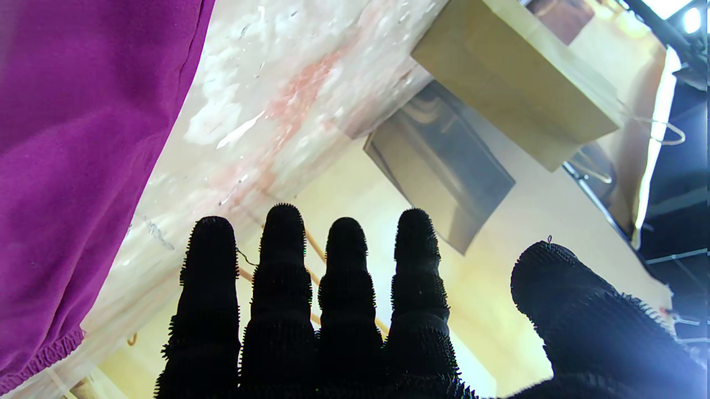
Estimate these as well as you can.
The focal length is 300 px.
**Along the viewing direction, how far away is point (107,149)?**
roughly 12.9 centimeters

**How far into the scene is point (591,214), counting from the camera?**
roughly 103.6 centimeters

**Is point (101,293) nearer the camera than point (457,223), or is it the reverse?**
point (101,293)

**Which lies at a shorter distance from the camera: point (262,35) or point (60,81)?**
point (60,81)

**In three-dimensional space, how far apart are point (60,81) and point (262,35)?**
roughly 9.4 centimeters

